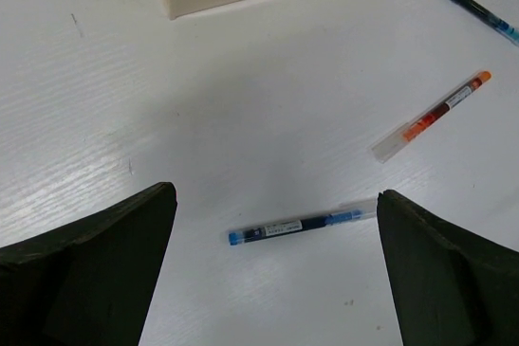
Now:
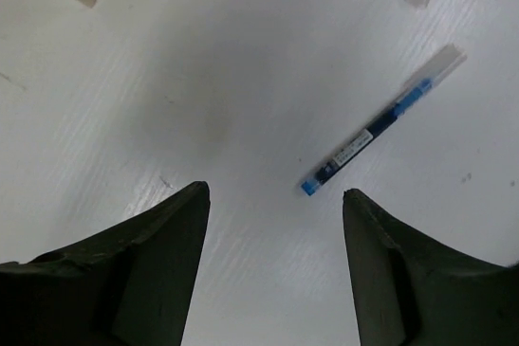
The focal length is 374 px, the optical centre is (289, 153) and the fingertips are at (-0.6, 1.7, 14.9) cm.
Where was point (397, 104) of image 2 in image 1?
[330, 216]
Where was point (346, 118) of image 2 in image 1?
[289, 204]
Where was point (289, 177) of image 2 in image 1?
[225, 222]
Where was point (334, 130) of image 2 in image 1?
[276, 207]
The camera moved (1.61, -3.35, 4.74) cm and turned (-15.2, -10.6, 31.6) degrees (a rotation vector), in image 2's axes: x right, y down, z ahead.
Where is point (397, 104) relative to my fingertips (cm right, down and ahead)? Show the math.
In image 1: (330, 216)
Lens distortion: small
Corrected for the turn = (330, 216) rotated by (15.2, 10.6, -31.6) degrees = (400, 70)
Disparity in y = 70 - 104 = -34 px
Pixels from centre = 70 - 153 = -83 px
Depth = (focal length * move down - pixels from centre * move ahead) / disparity = (374 * (-3.35) - (-83) * 4.74) / (-34) = (-1252.9 - (-393.42)) / (-34) = -859.48 / (-34) = 25.3 cm
Right of the camera = (x - centre x) * depth / focal length = (397 - 289) * 25.3 / 374 = 7.3 cm
Down from the camera = (y - centre y) * depth / focal length = (104 - 153) * 25.3 / 374 = -3.3 cm
Offset = (right, down, depth) - fingertips = (7.3, -3.3, 25.3) - (-0.6, 1.7, 14.9) = (7.9, -5.0, 10.4) cm
Between the fingers? no
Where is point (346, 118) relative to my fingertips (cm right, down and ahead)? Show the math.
In image 1: (289, 204)
Lens distortion: small
Corrected for the turn = (289, 204) rotated by (15.2, 10.6, -31.6) degrees = (356, 82)
Disparity in y = 82 - 118 = -36 px
Pixels from centre = 82 - 153 = -71 px
Depth = (focal length * move down - pixels from centre * move ahead) / disparity = (374 * (-3.35) - (-71) * 4.74) / (-36) = (-1252.9 - (-336.54)) / (-36) = -916.36 / (-36) = 25.5 cm
Right of the camera = (x - centre x) * depth / focal length = (346 - 289) * 25.5 / 374 = 3.9 cm
Down from the camera = (y - centre y) * depth / focal length = (118 - 153) * 25.5 / 374 = -2.4 cm
Offset = (right, down, depth) - fingertips = (3.9, -2.4, 25.5) - (-0.6, 1.7, 14.9) = (4.5, -4.1, 10.6) cm
Between the fingers? no
